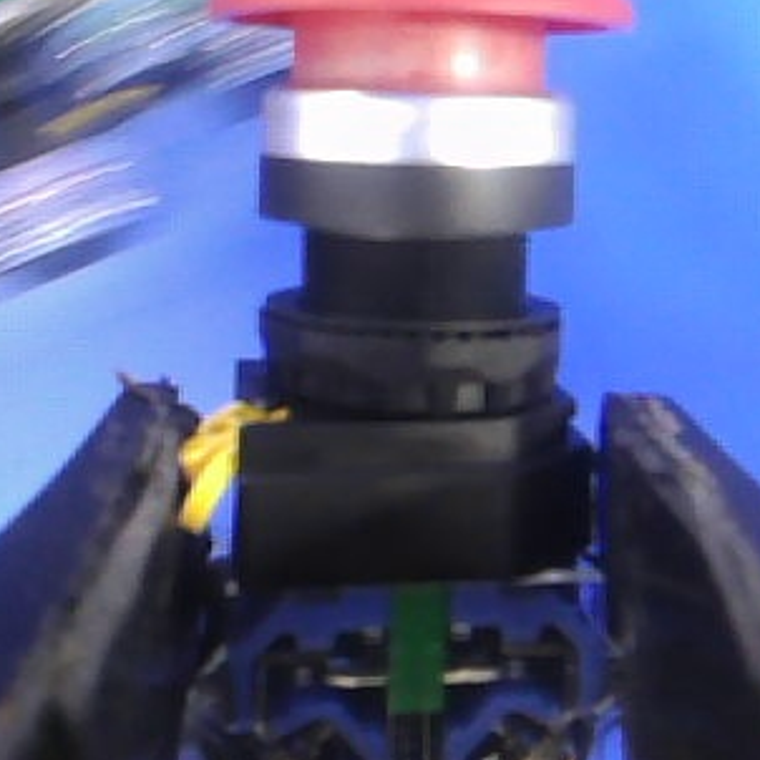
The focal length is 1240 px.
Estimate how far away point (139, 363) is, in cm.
33.2
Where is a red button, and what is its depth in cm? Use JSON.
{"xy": [421, 1], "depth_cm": 10.1}
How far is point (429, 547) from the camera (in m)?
0.102
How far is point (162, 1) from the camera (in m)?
0.338
